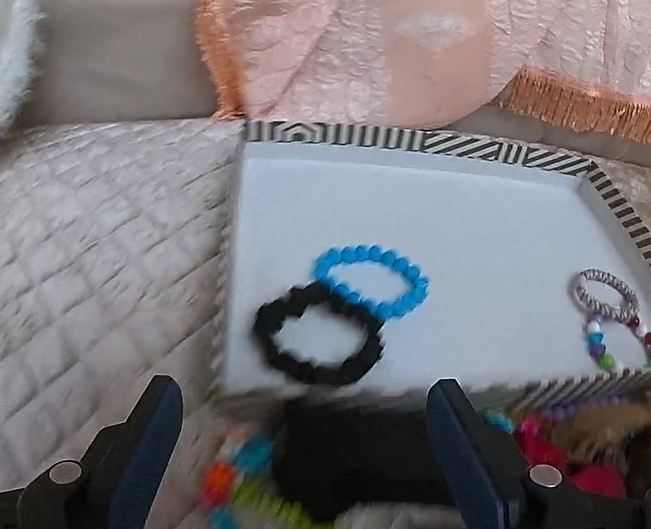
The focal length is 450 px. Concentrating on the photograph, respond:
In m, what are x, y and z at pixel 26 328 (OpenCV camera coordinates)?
(-0.175, 0.037, 0.221)

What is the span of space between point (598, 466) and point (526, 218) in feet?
0.729

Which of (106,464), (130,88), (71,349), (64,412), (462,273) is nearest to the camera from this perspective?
(106,464)

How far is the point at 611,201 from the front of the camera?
0.345 meters

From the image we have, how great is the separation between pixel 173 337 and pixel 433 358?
0.143 m

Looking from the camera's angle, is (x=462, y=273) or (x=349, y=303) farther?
(x=462, y=273)

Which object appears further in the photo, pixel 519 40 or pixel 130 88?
pixel 130 88

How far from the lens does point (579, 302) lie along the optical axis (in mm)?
281

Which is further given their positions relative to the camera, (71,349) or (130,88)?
(130,88)

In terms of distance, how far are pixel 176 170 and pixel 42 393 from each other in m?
0.206

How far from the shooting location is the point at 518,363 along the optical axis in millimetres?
242

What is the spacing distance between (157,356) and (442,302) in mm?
168

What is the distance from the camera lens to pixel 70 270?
0.844ft

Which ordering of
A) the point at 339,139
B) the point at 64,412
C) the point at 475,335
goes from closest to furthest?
1. the point at 64,412
2. the point at 475,335
3. the point at 339,139

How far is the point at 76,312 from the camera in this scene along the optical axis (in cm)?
23.5

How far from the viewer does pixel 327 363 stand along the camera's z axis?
0.227 metres

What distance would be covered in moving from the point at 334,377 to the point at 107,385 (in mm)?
117

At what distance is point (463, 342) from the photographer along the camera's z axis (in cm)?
24.8

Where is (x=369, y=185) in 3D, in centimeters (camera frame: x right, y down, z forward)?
(3.4, -6.1, 34.1)

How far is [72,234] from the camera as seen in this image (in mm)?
280

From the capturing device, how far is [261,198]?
1.035 feet

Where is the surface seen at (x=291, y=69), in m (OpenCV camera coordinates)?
(-0.030, -0.178, 0.382)

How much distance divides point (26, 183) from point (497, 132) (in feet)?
1.511
